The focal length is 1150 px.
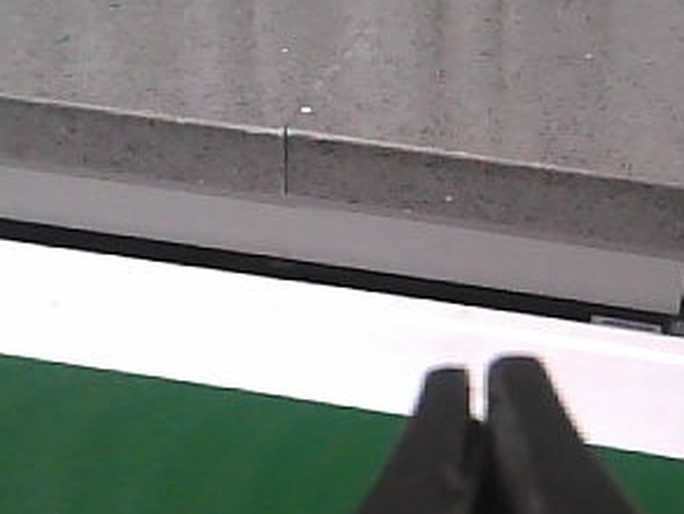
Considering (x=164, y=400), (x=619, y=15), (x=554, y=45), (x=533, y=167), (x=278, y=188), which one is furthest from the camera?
(x=619, y=15)

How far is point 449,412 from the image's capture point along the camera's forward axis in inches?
3.98

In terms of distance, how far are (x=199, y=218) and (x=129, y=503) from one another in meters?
0.264

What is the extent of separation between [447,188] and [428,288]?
0.234 ft

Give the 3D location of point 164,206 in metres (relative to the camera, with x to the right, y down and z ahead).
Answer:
(-0.100, -0.029, 0.668)

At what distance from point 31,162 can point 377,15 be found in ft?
0.803

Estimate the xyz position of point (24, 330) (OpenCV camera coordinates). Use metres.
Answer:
(-0.159, 0.036, 0.616)

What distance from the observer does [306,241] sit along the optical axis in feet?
2.159

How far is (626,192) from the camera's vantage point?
58.1 cm

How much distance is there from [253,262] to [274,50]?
135 millimetres

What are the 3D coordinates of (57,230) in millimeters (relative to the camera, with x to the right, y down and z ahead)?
(-164, -17, 697)

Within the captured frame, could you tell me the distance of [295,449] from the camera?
447 mm

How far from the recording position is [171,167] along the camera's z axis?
25.31 inches

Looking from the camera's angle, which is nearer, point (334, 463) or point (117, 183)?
point (334, 463)

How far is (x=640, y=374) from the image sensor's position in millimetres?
592

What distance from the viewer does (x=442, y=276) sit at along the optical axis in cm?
64.9

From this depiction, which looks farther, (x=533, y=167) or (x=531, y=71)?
(x=531, y=71)

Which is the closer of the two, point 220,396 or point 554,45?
point 220,396

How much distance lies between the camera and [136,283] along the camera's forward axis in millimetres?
654

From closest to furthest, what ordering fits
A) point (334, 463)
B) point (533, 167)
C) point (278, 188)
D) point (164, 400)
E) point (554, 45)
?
point (334, 463), point (164, 400), point (533, 167), point (278, 188), point (554, 45)

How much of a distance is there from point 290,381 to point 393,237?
0.348ft

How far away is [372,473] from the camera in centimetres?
43.6

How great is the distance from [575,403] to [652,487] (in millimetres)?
148
